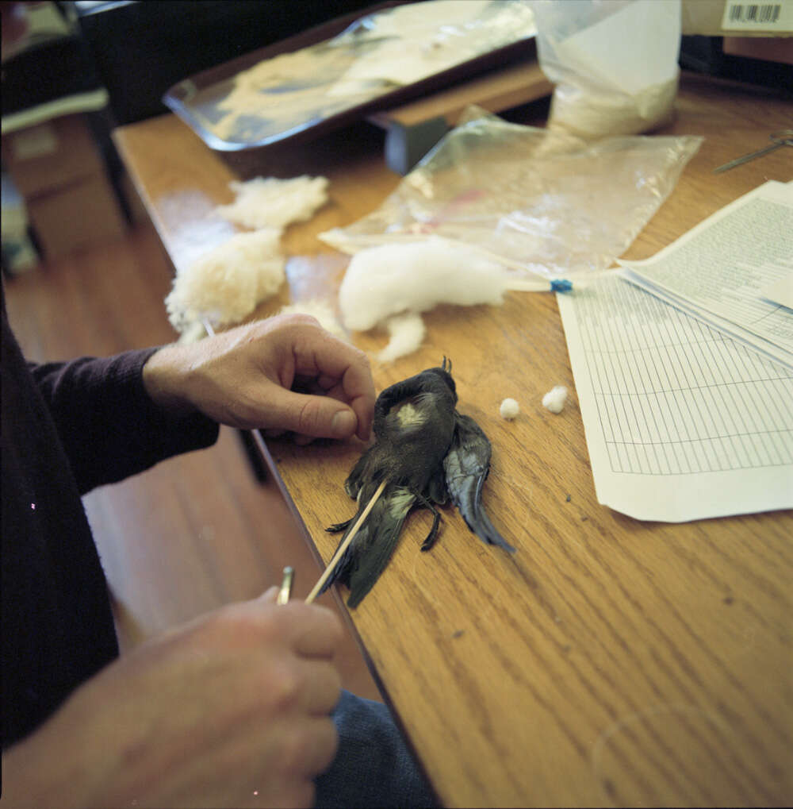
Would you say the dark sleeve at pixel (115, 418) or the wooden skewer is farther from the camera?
The dark sleeve.
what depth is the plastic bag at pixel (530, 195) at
Roughly 717 millimetres.
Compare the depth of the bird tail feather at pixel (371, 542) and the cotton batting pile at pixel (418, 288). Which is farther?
The cotton batting pile.
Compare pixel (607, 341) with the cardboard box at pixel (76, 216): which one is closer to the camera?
Pixel (607, 341).
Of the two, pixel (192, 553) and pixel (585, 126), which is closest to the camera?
Pixel (585, 126).
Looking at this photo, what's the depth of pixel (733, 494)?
Roughly 460 millimetres.
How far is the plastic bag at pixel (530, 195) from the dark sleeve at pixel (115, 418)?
Roughly 377 millimetres.
